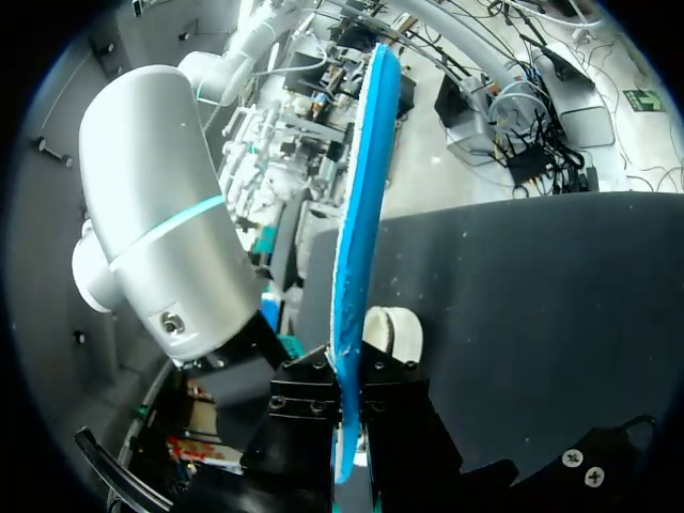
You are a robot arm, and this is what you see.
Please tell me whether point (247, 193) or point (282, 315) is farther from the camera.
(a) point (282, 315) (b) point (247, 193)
(b) point (247, 193)
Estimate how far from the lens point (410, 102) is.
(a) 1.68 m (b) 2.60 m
(a) 1.68 m
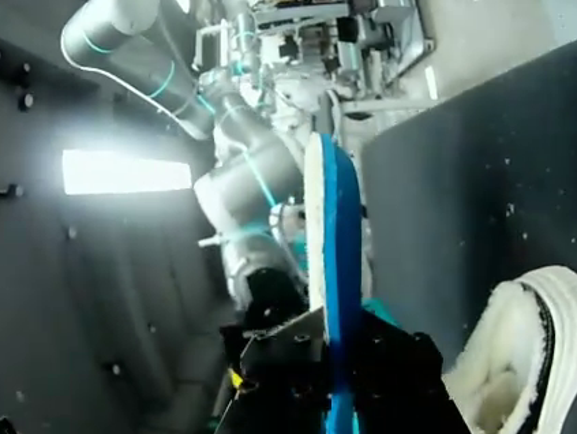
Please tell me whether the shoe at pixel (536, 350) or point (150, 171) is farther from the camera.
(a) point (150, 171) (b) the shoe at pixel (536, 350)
(a) point (150, 171)
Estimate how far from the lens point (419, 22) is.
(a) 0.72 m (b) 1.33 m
(b) 1.33 m
